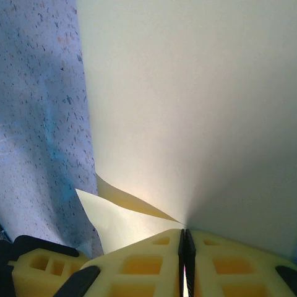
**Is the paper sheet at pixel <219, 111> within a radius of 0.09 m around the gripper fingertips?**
yes

